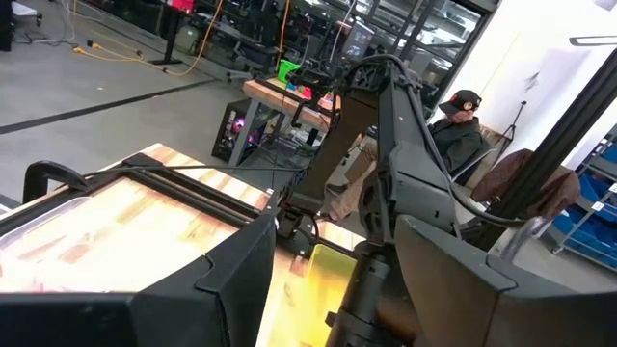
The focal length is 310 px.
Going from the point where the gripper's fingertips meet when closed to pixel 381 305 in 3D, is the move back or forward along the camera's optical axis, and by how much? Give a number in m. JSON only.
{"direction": "forward", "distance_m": 0.129}

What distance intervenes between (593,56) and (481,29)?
1.25 meters

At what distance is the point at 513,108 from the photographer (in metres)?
4.03

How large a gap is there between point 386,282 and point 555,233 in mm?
4870

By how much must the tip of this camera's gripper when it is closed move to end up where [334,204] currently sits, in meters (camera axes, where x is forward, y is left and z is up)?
(2.475, -0.184, -0.214)

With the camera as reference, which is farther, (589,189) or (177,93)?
(589,189)

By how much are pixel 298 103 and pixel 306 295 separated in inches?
56.41

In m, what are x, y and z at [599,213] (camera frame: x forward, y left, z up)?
(3.731, -3.489, -0.447)

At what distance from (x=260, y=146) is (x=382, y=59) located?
2.39 metres

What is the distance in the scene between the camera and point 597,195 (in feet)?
12.21

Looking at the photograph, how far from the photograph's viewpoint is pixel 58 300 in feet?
0.11

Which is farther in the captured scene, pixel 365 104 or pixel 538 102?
pixel 538 102

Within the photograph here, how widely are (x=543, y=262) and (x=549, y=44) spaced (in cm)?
259.1

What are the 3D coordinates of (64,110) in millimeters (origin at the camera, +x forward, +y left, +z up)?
(2247, 1793, 482)

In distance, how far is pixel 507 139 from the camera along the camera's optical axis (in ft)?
13.52

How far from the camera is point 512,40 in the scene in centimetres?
387.7

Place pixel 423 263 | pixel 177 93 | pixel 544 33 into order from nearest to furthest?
pixel 423 263 < pixel 177 93 < pixel 544 33

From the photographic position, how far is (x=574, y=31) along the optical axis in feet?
11.78

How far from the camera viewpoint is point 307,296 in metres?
0.59

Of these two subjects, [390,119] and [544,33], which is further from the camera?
[544,33]

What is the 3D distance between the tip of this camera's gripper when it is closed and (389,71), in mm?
320

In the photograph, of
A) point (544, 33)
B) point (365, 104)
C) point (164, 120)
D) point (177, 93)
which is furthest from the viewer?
point (544, 33)

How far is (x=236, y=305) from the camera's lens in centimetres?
6.6

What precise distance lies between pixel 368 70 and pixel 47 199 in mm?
551

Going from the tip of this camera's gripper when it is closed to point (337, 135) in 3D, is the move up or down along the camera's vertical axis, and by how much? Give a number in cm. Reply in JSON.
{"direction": "up", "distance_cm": 8.6}

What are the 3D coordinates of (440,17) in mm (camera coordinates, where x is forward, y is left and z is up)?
(4133, -1731, 2119)

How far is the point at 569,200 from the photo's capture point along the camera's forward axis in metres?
2.82
